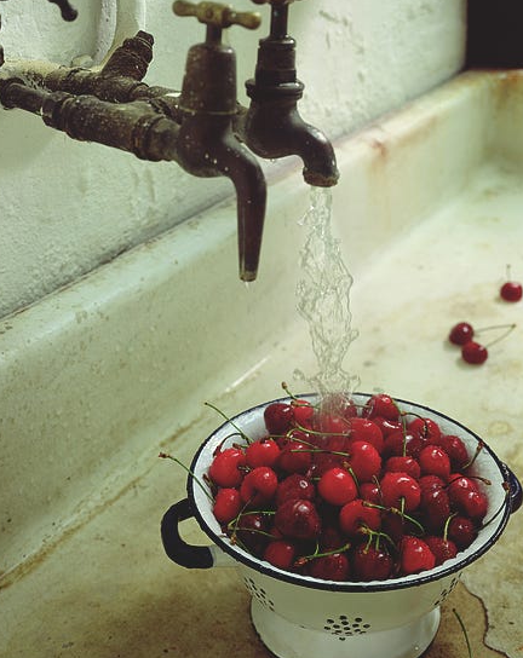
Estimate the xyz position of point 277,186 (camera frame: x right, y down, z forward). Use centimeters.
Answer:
(2, -19, 119)

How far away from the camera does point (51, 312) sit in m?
0.91

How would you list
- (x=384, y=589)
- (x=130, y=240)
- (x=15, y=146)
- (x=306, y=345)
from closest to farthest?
(x=384, y=589) < (x=15, y=146) < (x=130, y=240) < (x=306, y=345)

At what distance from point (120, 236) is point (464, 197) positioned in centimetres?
85

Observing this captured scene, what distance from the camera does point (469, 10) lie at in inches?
68.7

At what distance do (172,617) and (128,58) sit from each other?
0.53 metres

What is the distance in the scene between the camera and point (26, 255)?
92 cm

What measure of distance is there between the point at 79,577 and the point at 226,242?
0.44m

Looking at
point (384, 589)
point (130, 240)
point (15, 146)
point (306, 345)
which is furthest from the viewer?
point (306, 345)

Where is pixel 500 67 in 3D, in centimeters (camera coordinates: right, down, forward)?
(48, -52, 176)

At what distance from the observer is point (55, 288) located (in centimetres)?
97

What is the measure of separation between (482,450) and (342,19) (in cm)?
78

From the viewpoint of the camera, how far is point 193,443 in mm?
1071

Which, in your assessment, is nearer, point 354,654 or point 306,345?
point 354,654

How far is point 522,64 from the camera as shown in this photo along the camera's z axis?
5.74 ft

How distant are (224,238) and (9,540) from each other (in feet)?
1.42

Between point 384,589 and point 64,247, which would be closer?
point 384,589

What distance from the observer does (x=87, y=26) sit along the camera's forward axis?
92 centimetres

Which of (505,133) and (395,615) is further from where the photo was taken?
(505,133)

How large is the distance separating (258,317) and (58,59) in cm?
45

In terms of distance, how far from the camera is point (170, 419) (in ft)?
3.57

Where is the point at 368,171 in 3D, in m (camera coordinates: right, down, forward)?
(0.16, -0.24, 1.35)

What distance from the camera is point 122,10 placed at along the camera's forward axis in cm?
87
